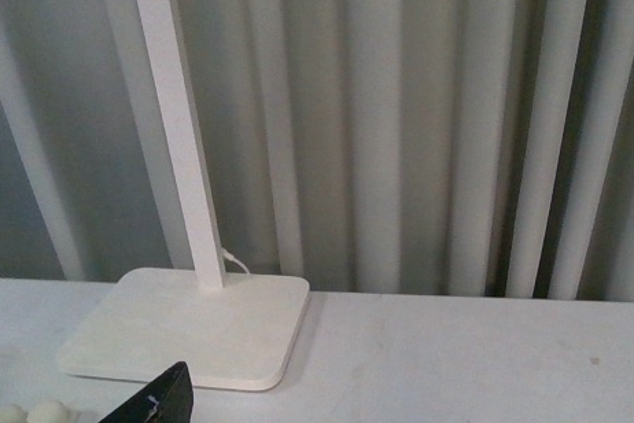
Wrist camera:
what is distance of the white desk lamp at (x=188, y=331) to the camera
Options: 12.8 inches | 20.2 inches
20.2 inches
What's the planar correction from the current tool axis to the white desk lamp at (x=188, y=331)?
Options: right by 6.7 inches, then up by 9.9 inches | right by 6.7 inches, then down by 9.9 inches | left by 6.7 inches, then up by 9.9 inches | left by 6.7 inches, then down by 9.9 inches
left by 6.7 inches, then down by 9.9 inches
